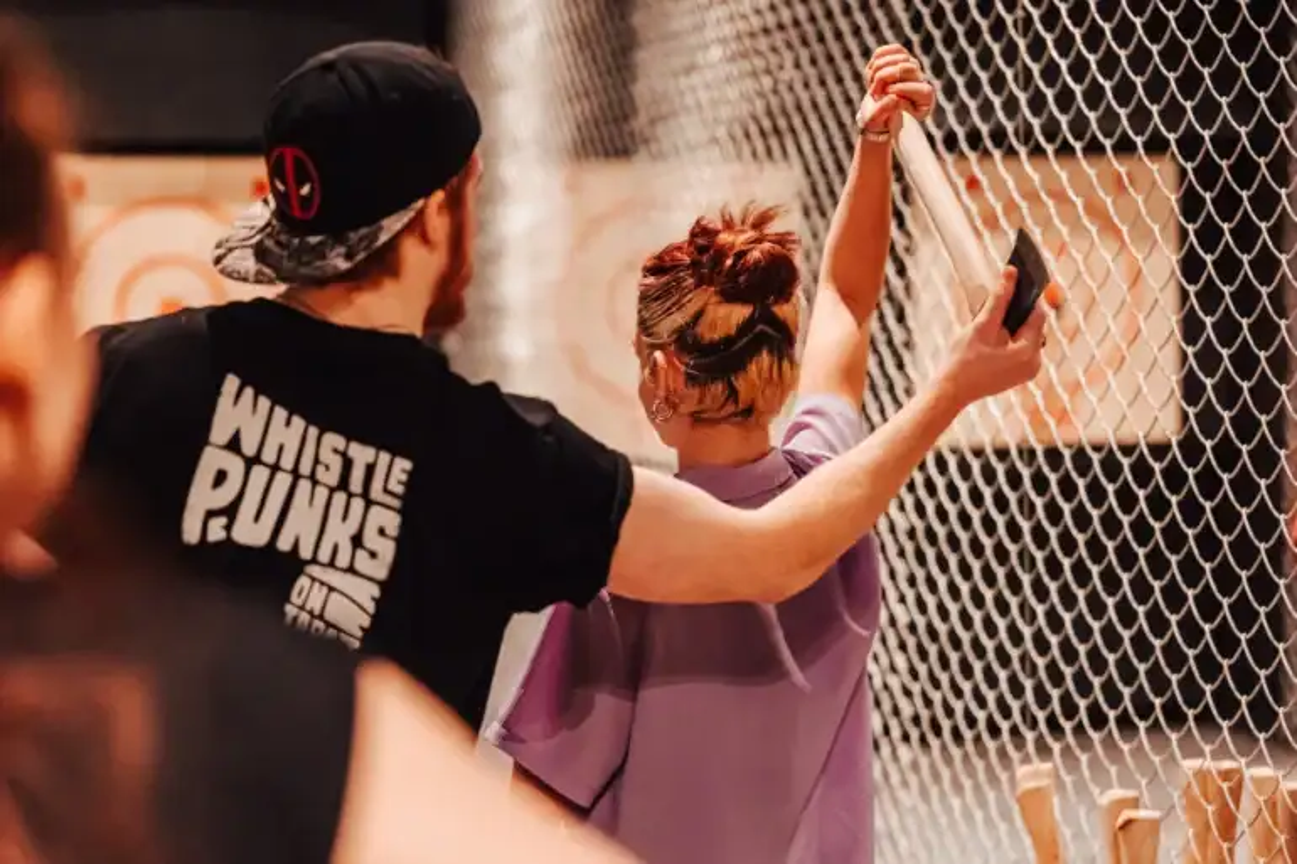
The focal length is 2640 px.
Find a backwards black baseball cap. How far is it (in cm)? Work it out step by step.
Position in the image: (351, 160)
Endpoints: (243, 278), (442, 59)
Apparent size = sqrt((442 - 243)^2 + (278 - 59)^2) = 296 px
True size ≈ 26.6 cm
Depth = focal length * true size / apparent size = 2640 * 26.6 / 296 = 237.2 cm
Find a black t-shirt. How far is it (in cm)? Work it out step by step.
Position in the image: (356, 482)
Endpoints: (103, 381), (603, 583)
Apparent size = sqrt((603 - 103)^2 + (583 - 381)^2) = 539 px
True size ≈ 47.7 cm
Depth = focal length * true size / apparent size = 2640 * 47.7 / 539 = 233.6 cm
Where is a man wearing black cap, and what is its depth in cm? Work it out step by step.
Position in the image: (413, 440)
Endpoints: (117, 325), (831, 561)
Apparent size = sqrt((831 - 117)^2 + (561 - 325)^2) = 752 px
True size ≈ 67.2 cm
Depth = focal length * true size / apparent size = 2640 * 67.2 / 752 = 235.9 cm
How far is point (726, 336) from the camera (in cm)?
267.2
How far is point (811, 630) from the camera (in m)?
2.68
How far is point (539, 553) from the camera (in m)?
2.37
